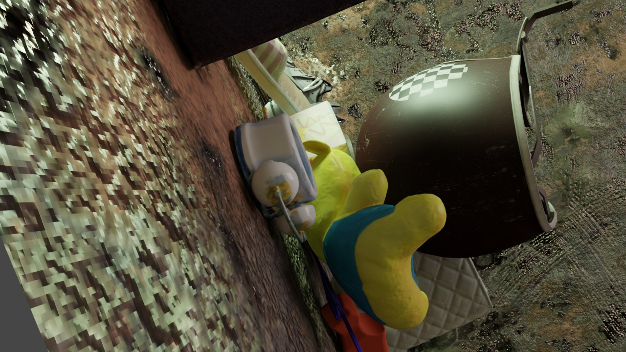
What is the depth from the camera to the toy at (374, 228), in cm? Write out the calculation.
Edges: (304, 142), (415, 327)
Physical size across the view ≈ 21.5 cm
Size in pixels = √((415 − 304)² + (327 − 142)²) = 216 px
Focal length ≈ 450 px
Distance = focal length × physical size / size in pixels = 450 × 21.5 / 216 = 44.8 cm
